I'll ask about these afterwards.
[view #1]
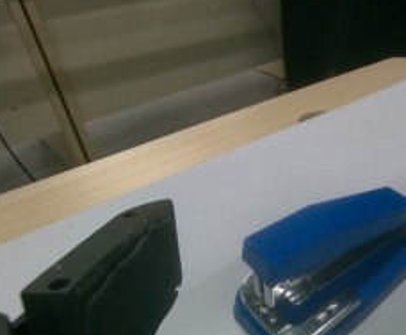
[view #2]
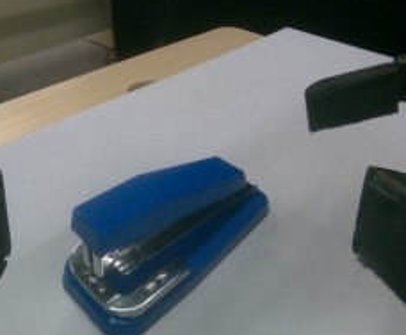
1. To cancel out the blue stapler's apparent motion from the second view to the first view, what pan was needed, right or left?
right
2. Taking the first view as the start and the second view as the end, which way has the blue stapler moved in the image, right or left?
left
